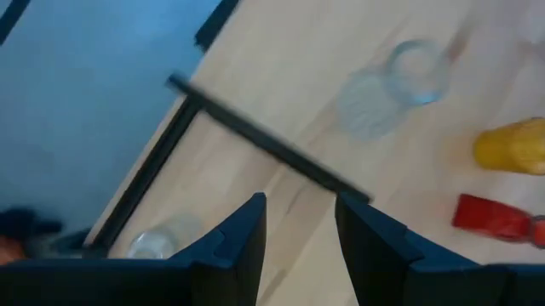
(1) Looking at the image, is the yellow vase situated on the gripper's left or right? Use a full sentence.
Solution: To line up with the yellow vase, the gripper must shift right.
(2) Teleop check — nudging the hand 90 mm forward, would it still be short of the yellow vase? Yes or no?
Solution: Yes.
